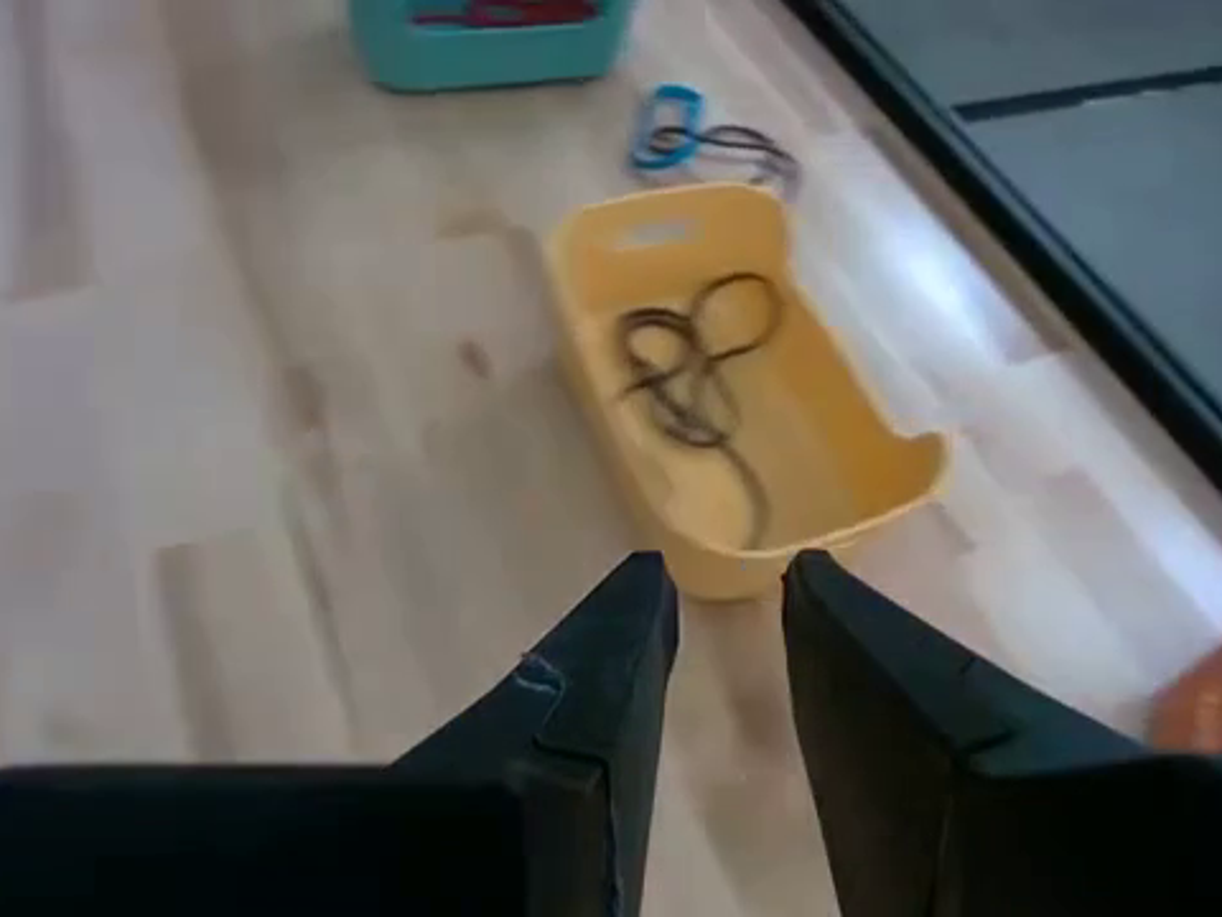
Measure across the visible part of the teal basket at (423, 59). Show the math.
Actual size ≈ 12.9 cm
Edges: (360, 45), (619, 45)
Size in the image = 619 − 360 = 259 px
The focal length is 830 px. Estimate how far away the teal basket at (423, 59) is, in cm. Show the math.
Distance = focal length × actual size / size in the image = 830 × 12.9 / 259 = 41.3 cm
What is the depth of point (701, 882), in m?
0.246
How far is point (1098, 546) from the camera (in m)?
0.334
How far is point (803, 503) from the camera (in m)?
0.318
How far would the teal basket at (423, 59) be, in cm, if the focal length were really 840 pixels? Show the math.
Distance = focal length × actual size / size in the image = 840 × 12.9 / 259 = 41.8 cm
